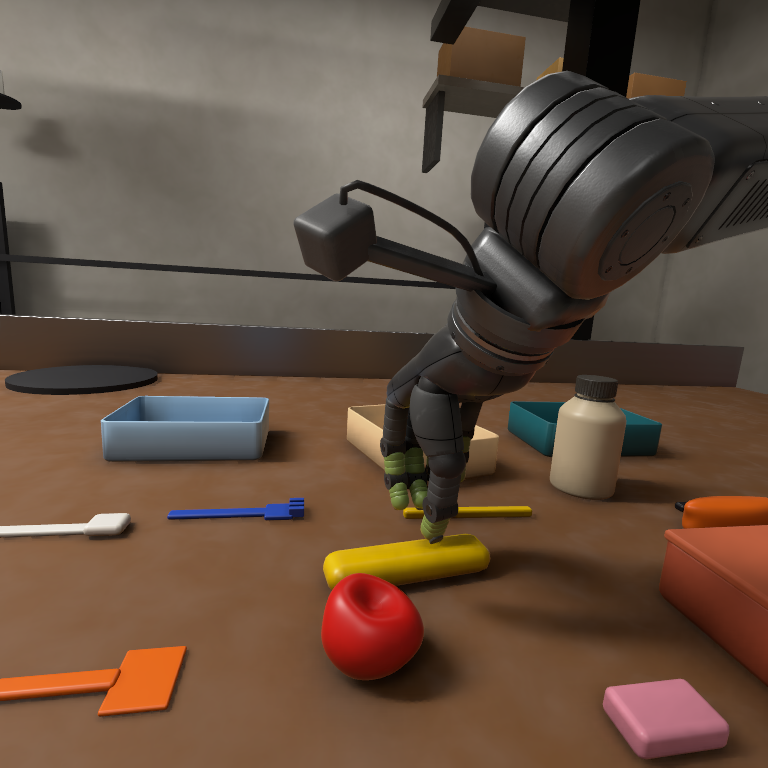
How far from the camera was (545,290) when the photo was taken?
0.20 metres

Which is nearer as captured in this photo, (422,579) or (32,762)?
(32,762)

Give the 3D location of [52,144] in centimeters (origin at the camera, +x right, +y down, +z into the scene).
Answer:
(-276.8, -200.0, 373.0)

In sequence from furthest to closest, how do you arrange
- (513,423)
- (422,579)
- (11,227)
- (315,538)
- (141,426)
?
(11,227) → (513,423) → (141,426) → (315,538) → (422,579)

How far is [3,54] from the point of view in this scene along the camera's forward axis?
3554 millimetres

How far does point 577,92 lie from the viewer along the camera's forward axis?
17.0 centimetres

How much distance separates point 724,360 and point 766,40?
4591 mm

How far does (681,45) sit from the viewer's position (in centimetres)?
447.5

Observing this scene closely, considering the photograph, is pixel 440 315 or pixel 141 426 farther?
pixel 440 315

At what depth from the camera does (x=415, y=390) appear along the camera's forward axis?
27.0 centimetres

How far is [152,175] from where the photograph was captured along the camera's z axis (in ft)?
12.80

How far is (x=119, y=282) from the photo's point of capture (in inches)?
158.52

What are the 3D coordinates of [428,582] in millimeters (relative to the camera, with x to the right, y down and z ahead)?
(33, 148, 334)

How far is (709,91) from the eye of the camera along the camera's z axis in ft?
14.63

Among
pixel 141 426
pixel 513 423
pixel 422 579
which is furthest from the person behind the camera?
pixel 513 423

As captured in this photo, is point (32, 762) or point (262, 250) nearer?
point (32, 762)

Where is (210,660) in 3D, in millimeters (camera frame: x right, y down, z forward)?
(-98, 157, 253)

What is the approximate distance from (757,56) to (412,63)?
3.08 meters

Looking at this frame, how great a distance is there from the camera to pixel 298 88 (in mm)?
3962

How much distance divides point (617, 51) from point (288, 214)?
2.89 meters

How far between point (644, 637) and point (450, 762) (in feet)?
0.54

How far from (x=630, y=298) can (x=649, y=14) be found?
2727 mm

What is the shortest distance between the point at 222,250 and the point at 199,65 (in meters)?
1.51
